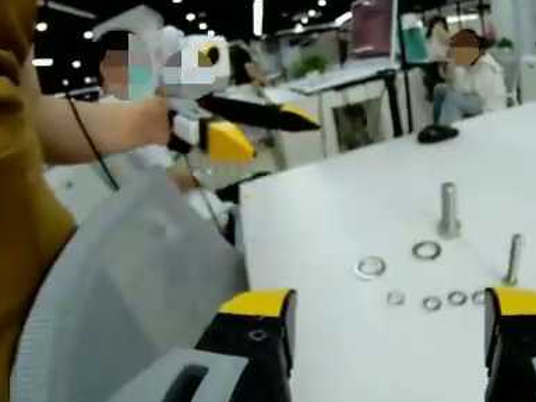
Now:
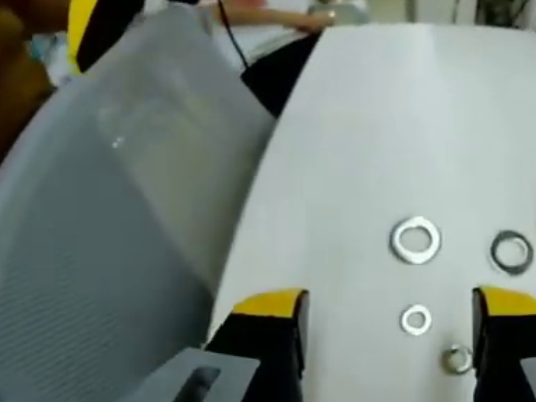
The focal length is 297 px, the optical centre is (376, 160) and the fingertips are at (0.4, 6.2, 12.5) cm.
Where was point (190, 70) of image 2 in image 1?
[176, 212]
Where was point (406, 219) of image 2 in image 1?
[358, 260]
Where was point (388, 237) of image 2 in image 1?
[352, 272]
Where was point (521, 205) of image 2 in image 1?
[420, 229]
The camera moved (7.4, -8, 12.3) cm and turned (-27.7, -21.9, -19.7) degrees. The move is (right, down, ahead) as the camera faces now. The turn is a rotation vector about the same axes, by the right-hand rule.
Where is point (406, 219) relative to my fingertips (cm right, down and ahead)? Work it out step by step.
Same point in image 1: (358, 260)
Lens distortion: small
With the camera's turn undone = (358, 260) rotated by (27.7, 21.9, 19.7) degrees = (465, 123)
Shift in y = 123 - 219 = -96 px
Pixels from centre = 123 - 160 = -37 px
Depth = (focal length × move down - pixels from centre × move ahead) / shift = (297 × (-8) - (-37) × 12.3) / (-96) = (-2376 - (-455.1)) / (-96) = -1920.9 / (-96) = 20.0 cm
Right of the camera = (x - centre x) × depth / focal length = (406 - 376) × 20.0 / 297 = 2.0 cm
Down from the camera = (y - centre y) × depth / focal length = (219 - 160) × 20.0 / 297 = 4.0 cm
Offset = (right, down, depth) - fingertips = (2.0, 4.0, 20.0) - (0.4, 6.2, 12.5) = (1.6, -2.2, 7.5) cm
If I closed now, would that point be between the fingertips? no
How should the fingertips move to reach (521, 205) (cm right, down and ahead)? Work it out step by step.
Same point in image 1: (420, 229)
Lens distortion: significant, but it mostly cancels in the depth
With the camera's turn undone = (420, 229) rotated by (27.7, 21.9, 19.7) degrees = (544, 117)
Shift in y = 117 - 205 = -88 px
Pixels from centre = 117 - 160 = -43 px
Depth = (focal length × move down - pixels from centre × move ahead) / shift = (297 × (-8) - (-43) × 12.3) / (-88) = (-2376 - (-528.9)) / (-88) = -1847.1 / (-88) = 21.0 cm
Right of the camera ≈ 11.3 cm
Down from the camera ≈ 3.6 cm
Offset = (right, down, depth) - fingertips = (11.3, 3.6, 21.0) - (0.4, 6.2, 12.5) = (10.9, -2.6, 8.5) cm
If I closed now, would that point be between the fingertips? no
